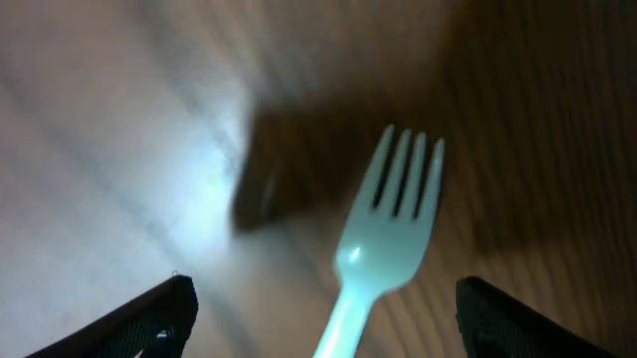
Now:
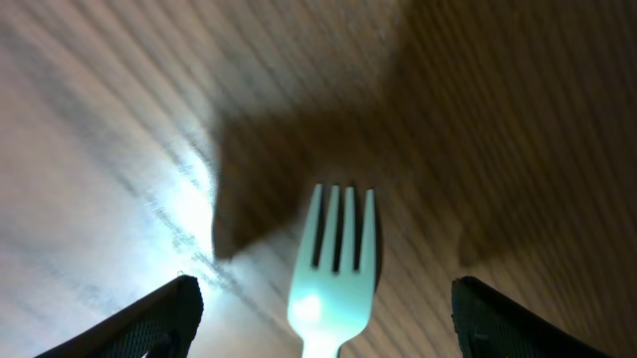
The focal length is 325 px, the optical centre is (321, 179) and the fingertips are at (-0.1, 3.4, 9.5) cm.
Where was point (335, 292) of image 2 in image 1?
[388, 238]
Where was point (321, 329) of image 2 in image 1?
[365, 274]
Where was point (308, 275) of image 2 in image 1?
[364, 219]
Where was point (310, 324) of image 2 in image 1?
[355, 268]
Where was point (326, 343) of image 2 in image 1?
[366, 290]
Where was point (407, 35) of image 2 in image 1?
out of view
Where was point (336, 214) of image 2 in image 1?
[404, 158]
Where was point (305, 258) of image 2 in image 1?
[365, 200]
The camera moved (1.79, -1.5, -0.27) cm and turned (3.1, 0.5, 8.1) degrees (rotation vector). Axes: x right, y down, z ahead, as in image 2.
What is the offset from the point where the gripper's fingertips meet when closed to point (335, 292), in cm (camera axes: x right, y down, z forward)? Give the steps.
Match in image 1: (388, 238)
Lens distortion: small
Without the rotation = (388, 238) rotated by (-3.1, -0.5, -8.1) degrees = (395, 246)
Disparity in x = 395 − 335 = 60 px
Pixels from centre = 395 − 321 = 74 px
Depth = (focal length × move right − pixels from centre × move ahead) / disparity = (325 × 1.79 − 74 × (-0.27)) / 60 = (581.75 − (-19.98)) / 60 = 601.73 / 60 = 10.0 cm
Right of the camera = (x − centre x) × depth / focal length = (335 − 321) × 10.0 / 325 = 0.4 cm
Down from the camera = (y − centre y) × depth / focal length = (292 − 179) × 10.0 / 325 = 3.5 cm
Offset = (right, down, depth) − fingertips = (0.4, 3.5, 10.0) − (-0.1, 3.4, 9.5) = (0.5, 0.1, 0.5) cm
Between the fingers? yes
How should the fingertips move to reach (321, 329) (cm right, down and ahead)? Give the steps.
Match in image 1: (365, 274)
Lens distortion: small
Without the rotation = (365, 274) rotated by (-3.1, -0.5, -8.1) degrees = (377, 286)
Disparity in x = 377 − 321 = 56 px
Pixels from centre = 377 − 321 = 56 px
Depth = (focal length × move right − pixels from centre × move ahead) / disparity = (325 × 1.79 − 56 × (-0.27)) / 56 = (581.75 − (-15.12)) / 56 = 596.87 / 56 = 10.7 cm
Right of the camera = (x − centre x) × depth / focal length = (321 − 321) × 10.7 / 325 = 0.0 cm
Down from the camera = (y − centre y) × depth / focal length = (329 − 179) × 10.7 / 325 = 4.9 cm
Offset = (right, down, depth) − fingertips = (0.0, 4.9, 10.7) − (-0.1, 3.4, 9.5) = (0.1, 1.5, 1.2) cm
Between the fingers? no
